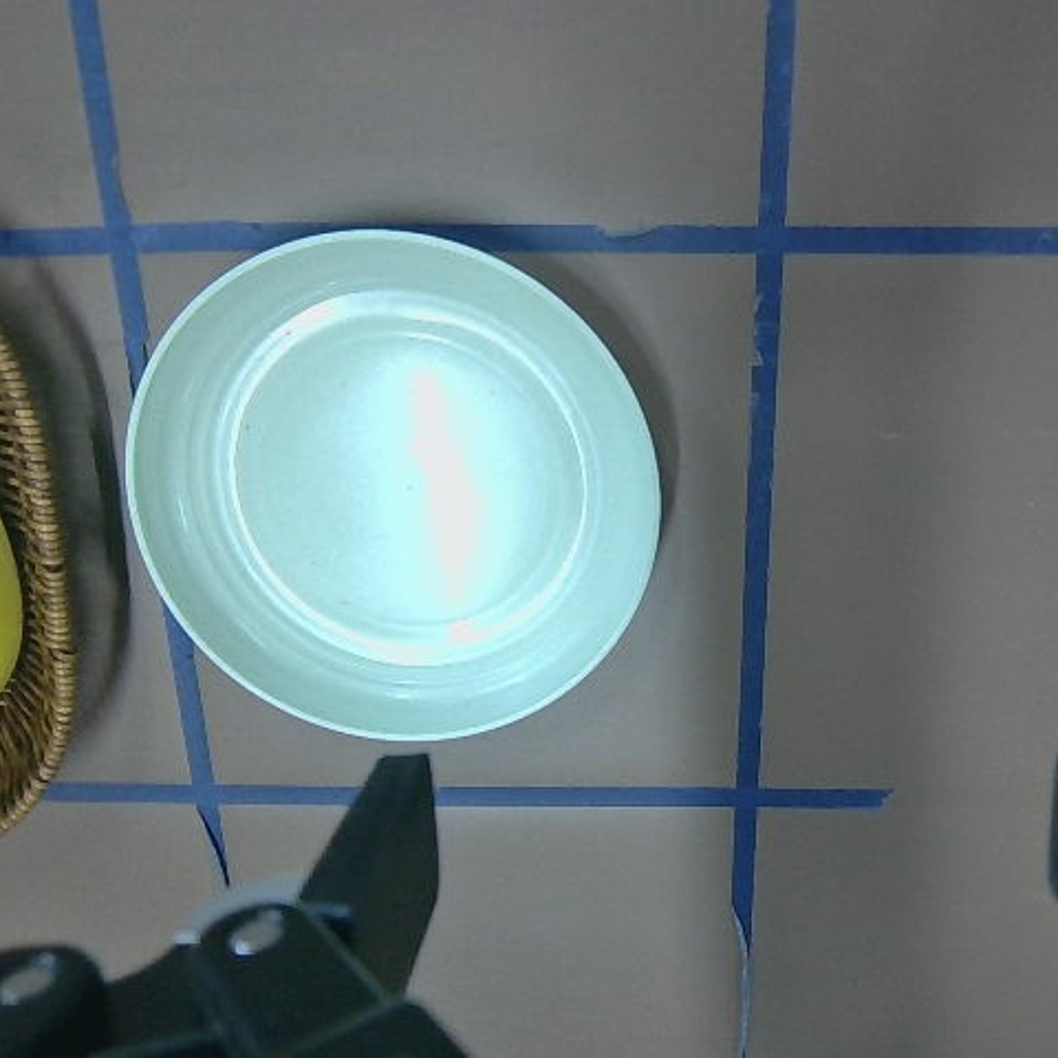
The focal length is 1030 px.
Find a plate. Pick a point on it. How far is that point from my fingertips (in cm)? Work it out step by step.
Where the fingertips would meet: pixel (740, 776), depth ~ 15.9 cm
Plate: pixel (393, 486), depth ~ 39.8 cm
Forward = object depth - fingertip depth = 39.8 - 15.9 = 23.9 cm
Right of the fingertips ~ -11.7 cm
Down from the fingertips ~ -5.4 cm
Straight-line distance = sqrt(forward**2 + right**2 + down**2) = sqrt(23.9**2 + (-11.7)**2 + (-5.4)**2) = 27.2 cm
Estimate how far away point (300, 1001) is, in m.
0.087
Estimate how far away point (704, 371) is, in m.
0.390
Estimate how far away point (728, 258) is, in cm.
37.6
